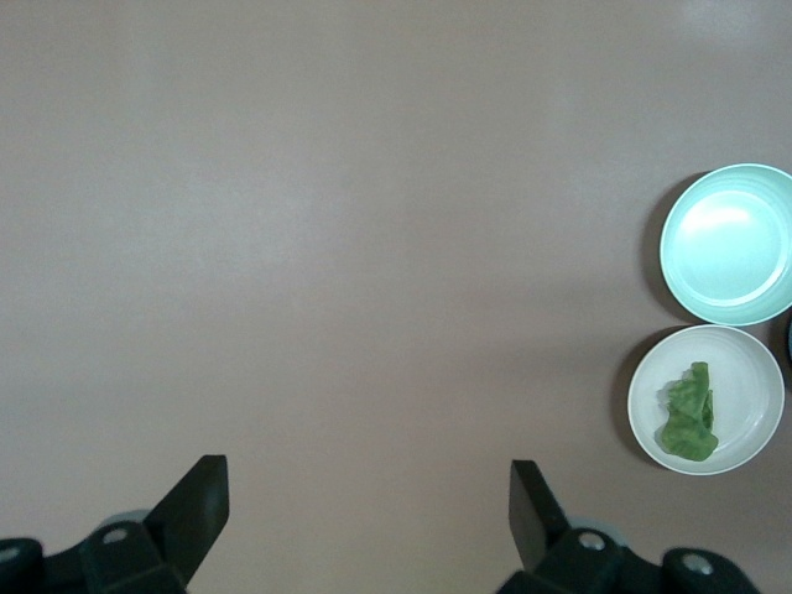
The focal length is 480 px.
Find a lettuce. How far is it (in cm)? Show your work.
Location: (688, 413)
Endpoints: (681, 379), (689, 460)
Apparent size = sqrt((689 - 681)^2 + (460 - 379)^2) = 81 px
Real size ≈ 10.8 cm
Distance from the camera = focal length * real size / apparent size = 480 * 10.8 / 81 = 64.0 cm
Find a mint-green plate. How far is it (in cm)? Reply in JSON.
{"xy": [730, 245], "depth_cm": 60.3}
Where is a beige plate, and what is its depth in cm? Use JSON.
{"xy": [748, 384], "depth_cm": 62.2}
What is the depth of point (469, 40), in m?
0.586
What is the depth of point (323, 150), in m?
0.601
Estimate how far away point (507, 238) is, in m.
0.611
